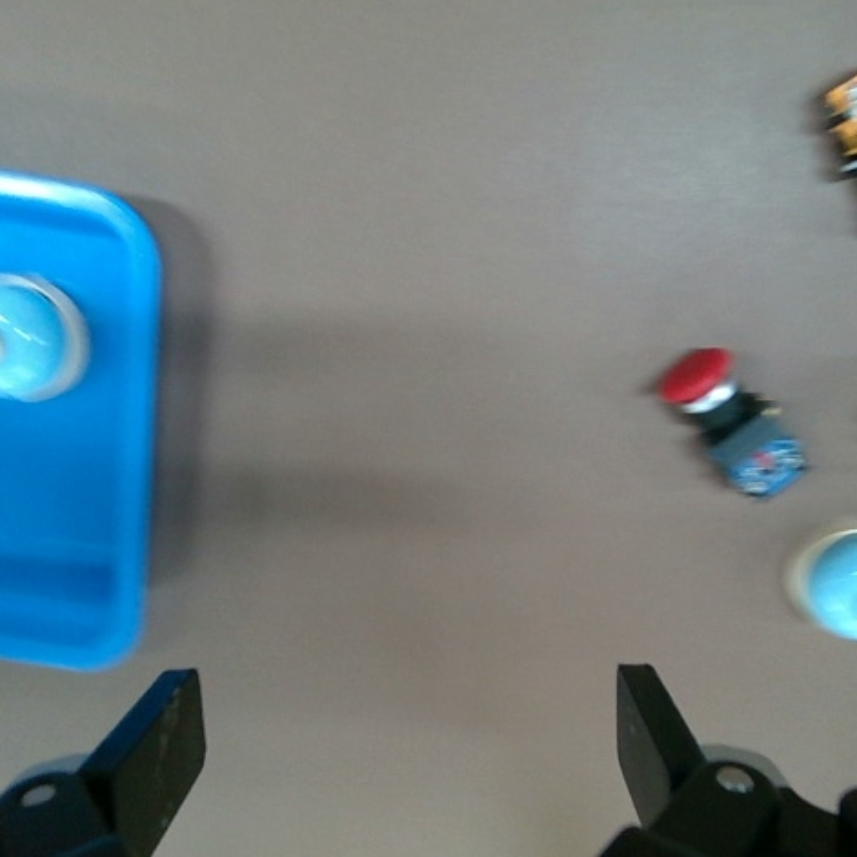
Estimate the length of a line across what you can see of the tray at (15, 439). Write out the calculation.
Actual size: about 26.3 cm
Opposite edges: (15, 173), (15, 659)
Apparent size = 659 - 173 = 486 px
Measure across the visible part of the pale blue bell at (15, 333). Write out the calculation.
Actual size: about 6.5 cm
Opposite edges: (8, 399), (23, 275)
Apparent size = sqrt((23 - 8)^2 + (399 - 275)^2) = 125 px
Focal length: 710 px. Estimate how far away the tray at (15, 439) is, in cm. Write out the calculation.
Distance from the camera = focal length * actual size / apparent size = 710 * 26.3 / 486 = 38.4 cm
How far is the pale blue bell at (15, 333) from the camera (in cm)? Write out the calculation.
Distance from the camera = focal length * actual size / apparent size = 710 * 6.5 / 125 = 36.9 cm
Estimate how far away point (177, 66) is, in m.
0.346
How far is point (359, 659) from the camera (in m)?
0.422
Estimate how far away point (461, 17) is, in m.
0.337
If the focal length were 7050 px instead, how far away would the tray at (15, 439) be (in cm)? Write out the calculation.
Distance from the camera = focal length * actual size / apparent size = 7050 * 26.3 / 486 = 381.5 cm
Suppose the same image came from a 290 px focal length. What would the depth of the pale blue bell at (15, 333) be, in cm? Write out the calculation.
Distance from the camera = focal length * actual size / apparent size = 290 * 6.5 / 125 = 15.1 cm
